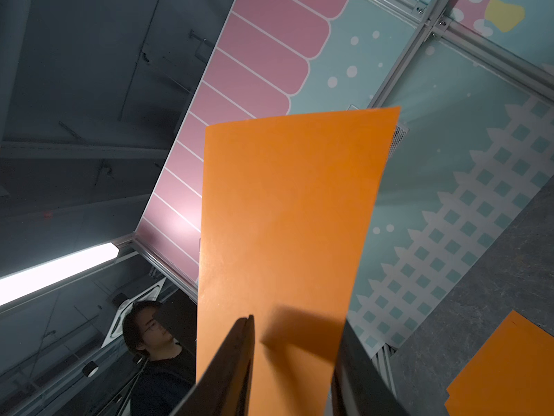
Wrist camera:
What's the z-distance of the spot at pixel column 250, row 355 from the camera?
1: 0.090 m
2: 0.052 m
1
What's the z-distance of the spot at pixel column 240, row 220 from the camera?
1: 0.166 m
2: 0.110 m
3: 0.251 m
2
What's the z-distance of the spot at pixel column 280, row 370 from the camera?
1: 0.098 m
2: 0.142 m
1
